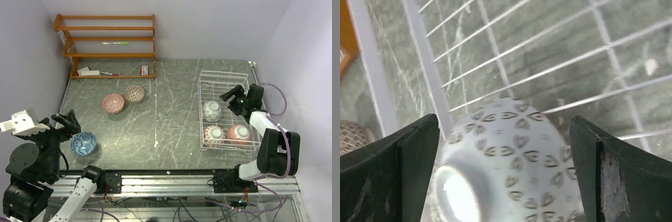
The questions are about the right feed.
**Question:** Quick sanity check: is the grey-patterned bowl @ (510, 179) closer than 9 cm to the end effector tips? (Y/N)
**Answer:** Y.

